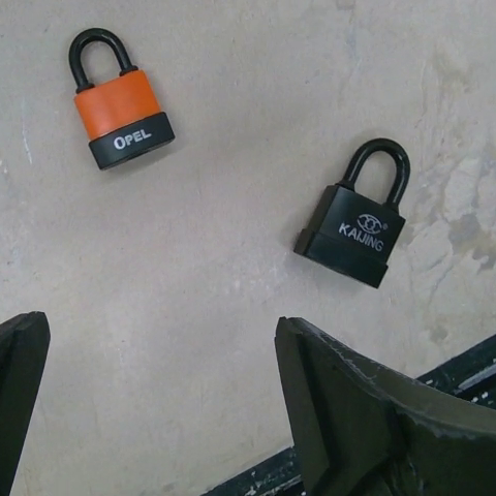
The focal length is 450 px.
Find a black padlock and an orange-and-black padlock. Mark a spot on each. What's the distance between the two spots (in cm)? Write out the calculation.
Black padlock: at (349, 237), depth: about 26.6 cm
Orange-and-black padlock: at (124, 118), depth: about 23.7 cm
Offset in the image plane: about 14.5 cm
Depth offset = 26.6 - 23.7 = 2.9 cm
Distance = sqrt(offset in the image plane^2 + depth offset^2) = sqrt(14.5^2 + 2.9^2) = 14.8 cm
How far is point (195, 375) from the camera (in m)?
0.30
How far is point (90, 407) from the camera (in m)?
0.29
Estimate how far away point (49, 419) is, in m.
0.29
